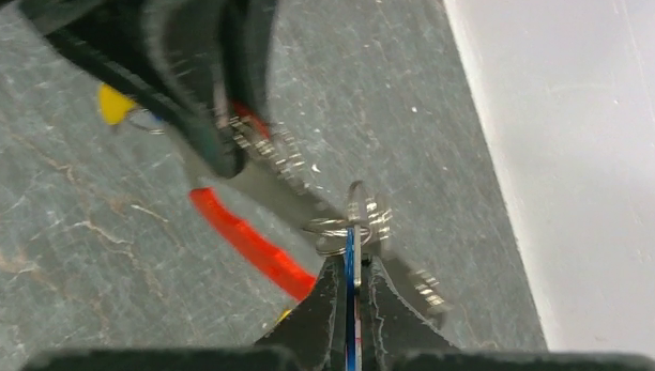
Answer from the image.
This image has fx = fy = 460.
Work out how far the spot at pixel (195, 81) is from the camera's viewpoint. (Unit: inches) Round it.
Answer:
About 5 inches
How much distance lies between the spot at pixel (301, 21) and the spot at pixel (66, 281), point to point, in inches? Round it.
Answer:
About 15 inches
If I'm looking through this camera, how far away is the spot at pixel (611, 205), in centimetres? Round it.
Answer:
About 66 centimetres
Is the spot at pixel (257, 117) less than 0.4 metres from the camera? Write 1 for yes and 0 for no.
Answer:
1
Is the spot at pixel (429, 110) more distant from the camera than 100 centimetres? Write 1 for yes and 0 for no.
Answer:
0
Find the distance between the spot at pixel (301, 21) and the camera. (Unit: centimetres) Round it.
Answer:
About 57 centimetres
